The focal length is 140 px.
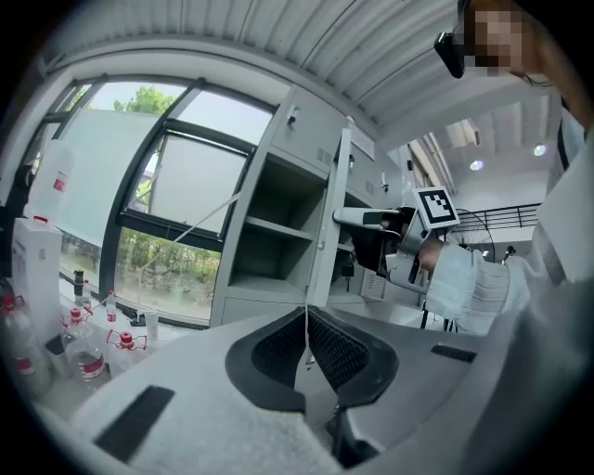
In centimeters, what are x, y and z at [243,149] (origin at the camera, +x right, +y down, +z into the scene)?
(-49.6, -75.3, 103.8)

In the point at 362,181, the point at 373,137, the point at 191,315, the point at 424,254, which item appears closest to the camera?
the point at 424,254

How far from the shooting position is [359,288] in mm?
562

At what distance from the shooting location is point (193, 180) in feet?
2.98

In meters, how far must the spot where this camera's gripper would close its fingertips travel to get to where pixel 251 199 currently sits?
0.35

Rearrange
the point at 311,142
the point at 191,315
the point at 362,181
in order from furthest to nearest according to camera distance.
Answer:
the point at 191,315
the point at 362,181
the point at 311,142

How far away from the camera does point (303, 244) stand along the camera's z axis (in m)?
0.58

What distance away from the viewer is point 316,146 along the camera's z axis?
49.5 cm

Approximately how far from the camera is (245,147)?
1028 millimetres

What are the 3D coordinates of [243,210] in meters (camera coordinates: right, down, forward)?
(-0.158, -0.075, 0.362)

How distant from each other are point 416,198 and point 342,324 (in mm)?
196

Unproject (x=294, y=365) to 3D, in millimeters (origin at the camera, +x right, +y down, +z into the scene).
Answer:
(-5, 95, 81)

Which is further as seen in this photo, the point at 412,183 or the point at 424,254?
the point at 412,183

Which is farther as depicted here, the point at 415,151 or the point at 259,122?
the point at 415,151

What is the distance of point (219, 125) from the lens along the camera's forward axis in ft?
3.19

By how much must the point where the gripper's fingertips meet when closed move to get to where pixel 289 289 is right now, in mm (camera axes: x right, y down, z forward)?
(-51, 129, 357)

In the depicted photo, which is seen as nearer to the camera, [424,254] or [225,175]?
[424,254]

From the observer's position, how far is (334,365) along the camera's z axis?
6.9 cm

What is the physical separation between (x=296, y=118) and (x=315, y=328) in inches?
25.87

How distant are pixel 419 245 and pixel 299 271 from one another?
0.46 m

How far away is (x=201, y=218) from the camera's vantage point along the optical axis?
3.035 ft

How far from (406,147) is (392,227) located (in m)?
3.33

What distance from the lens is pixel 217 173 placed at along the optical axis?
0.99 m

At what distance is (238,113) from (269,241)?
1.36 meters

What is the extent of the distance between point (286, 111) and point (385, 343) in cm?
67.8

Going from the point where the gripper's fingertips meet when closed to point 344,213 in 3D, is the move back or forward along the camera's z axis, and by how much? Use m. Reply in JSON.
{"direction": "forward", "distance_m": 0.103}

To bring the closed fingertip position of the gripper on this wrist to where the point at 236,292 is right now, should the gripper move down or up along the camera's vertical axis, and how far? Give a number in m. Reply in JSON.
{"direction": "down", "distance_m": 0.094}
